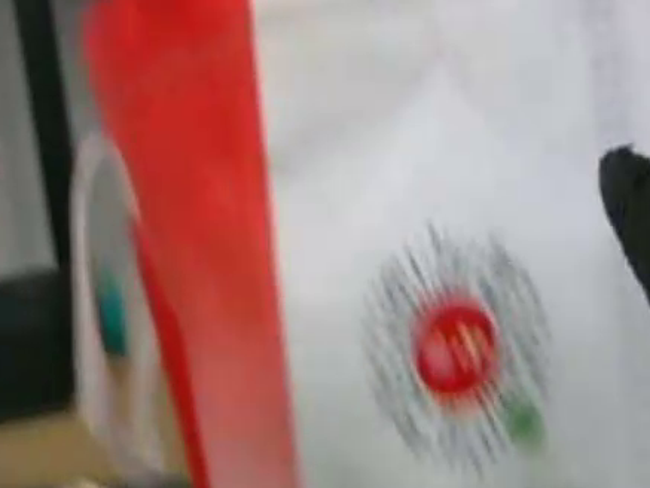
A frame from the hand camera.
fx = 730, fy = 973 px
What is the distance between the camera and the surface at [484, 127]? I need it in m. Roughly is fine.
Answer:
Approximately 0.18 metres.
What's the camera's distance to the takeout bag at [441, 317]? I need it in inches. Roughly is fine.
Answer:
Approximately 8 inches.
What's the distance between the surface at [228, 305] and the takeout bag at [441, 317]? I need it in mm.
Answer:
The distance is about 59 millimetres.
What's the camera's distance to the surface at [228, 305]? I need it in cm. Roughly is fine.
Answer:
Looks like 21 centimetres.
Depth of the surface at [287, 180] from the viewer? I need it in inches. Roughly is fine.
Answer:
I'd estimate 8 inches.
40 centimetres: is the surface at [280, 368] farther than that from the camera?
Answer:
nope
